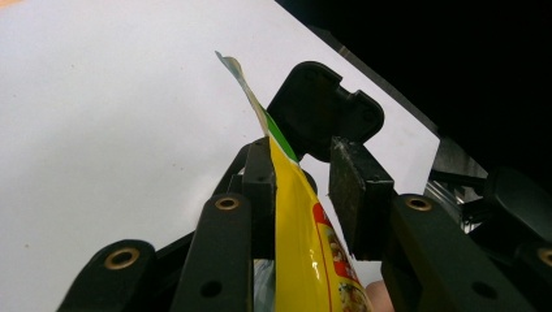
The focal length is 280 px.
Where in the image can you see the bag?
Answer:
296,220
